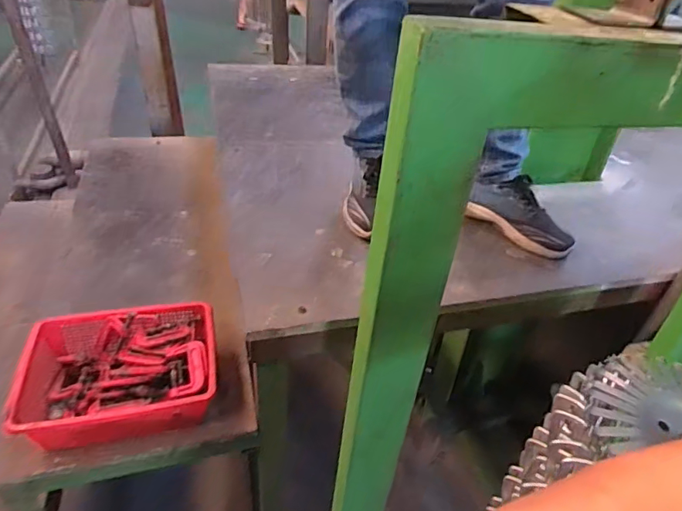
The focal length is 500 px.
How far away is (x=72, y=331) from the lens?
92.6 centimetres

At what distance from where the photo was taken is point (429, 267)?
1.630ft

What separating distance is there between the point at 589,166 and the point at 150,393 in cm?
108.2

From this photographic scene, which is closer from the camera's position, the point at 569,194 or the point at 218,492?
the point at 569,194

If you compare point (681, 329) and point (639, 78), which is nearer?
point (639, 78)

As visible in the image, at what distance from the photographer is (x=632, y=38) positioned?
0.411 metres

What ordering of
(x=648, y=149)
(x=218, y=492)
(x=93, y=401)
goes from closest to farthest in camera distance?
(x=93, y=401) → (x=648, y=149) → (x=218, y=492)

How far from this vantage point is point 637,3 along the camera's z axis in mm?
466

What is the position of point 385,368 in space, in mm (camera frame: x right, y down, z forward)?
(54, 134, 590)

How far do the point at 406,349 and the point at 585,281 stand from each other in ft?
1.656

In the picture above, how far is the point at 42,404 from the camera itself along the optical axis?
2.860 ft

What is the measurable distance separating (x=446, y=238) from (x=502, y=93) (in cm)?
14.5

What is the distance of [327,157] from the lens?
1162 mm

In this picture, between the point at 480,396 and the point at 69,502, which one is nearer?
the point at 69,502

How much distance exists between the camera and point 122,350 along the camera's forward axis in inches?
36.33

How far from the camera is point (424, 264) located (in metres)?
0.493

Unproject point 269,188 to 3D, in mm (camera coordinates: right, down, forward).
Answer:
(-146, -139, 1060)

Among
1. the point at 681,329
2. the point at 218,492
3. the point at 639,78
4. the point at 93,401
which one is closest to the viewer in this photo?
the point at 639,78

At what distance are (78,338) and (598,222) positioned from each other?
1.038 meters

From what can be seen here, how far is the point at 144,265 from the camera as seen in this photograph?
1264mm

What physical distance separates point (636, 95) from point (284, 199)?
0.700 m

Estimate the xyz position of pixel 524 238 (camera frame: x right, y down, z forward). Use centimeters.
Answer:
(36.2, -3.3, 96.4)

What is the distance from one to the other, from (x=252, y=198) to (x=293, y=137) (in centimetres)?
35.7
